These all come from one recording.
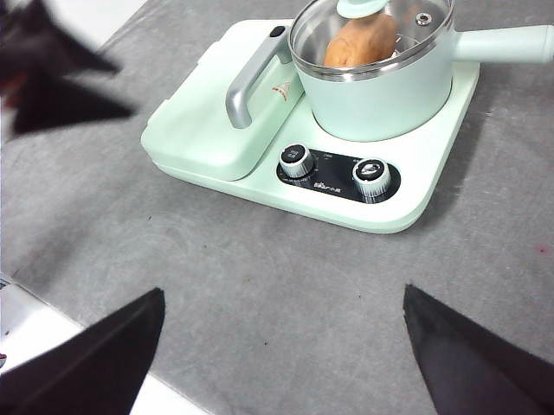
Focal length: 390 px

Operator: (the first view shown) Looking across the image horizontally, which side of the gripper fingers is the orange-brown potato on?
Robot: right
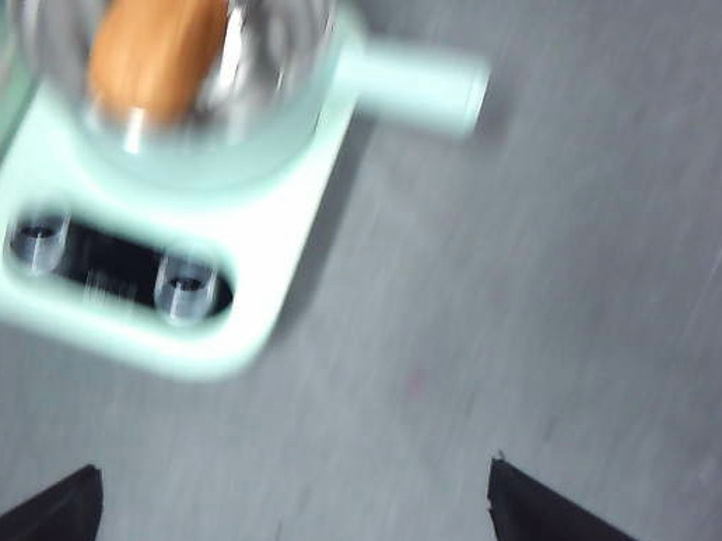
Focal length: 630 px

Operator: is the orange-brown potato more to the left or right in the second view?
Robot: left
